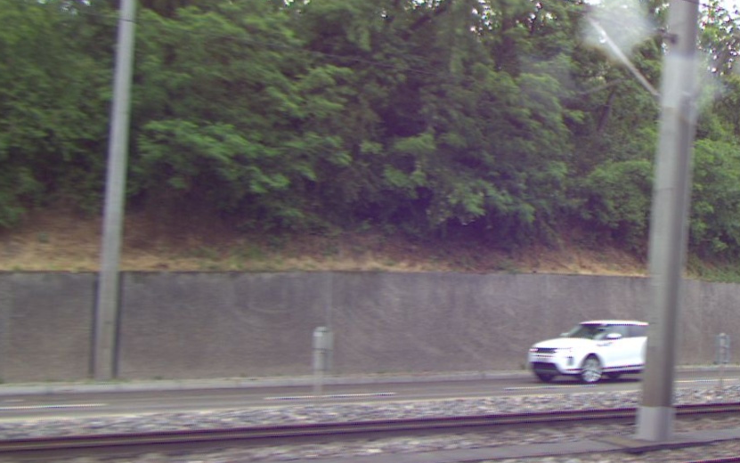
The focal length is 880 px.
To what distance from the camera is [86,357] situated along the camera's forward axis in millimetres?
20194

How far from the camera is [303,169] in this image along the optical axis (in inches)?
917

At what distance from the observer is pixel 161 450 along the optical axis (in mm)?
9378

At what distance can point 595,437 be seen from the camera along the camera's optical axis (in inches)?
423

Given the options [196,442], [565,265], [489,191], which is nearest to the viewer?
[196,442]

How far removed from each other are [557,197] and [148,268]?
1327cm

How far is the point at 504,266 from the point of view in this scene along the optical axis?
25.9 meters

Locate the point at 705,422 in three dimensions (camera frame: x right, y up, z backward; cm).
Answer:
(493, -267, -1222)

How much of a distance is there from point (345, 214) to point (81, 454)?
681 inches

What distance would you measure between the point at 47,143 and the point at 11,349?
4930 millimetres

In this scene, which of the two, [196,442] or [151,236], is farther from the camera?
[151,236]

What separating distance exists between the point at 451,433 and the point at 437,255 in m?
16.0

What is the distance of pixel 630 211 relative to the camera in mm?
29941

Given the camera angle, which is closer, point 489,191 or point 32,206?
point 32,206

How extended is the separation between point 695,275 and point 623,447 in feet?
71.2

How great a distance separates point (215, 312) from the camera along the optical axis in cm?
2135

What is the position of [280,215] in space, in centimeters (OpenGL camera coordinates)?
(-235, 39, -2428)

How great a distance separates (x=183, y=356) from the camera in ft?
68.3

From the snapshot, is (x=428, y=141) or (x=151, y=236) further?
(x=428, y=141)

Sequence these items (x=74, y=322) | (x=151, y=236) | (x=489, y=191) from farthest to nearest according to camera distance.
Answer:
1. (x=489, y=191)
2. (x=151, y=236)
3. (x=74, y=322)

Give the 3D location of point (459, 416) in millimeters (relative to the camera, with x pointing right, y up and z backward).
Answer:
(1344, -2665, -12967)

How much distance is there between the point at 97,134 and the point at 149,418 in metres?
12.6

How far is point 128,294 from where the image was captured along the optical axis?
20.4 m
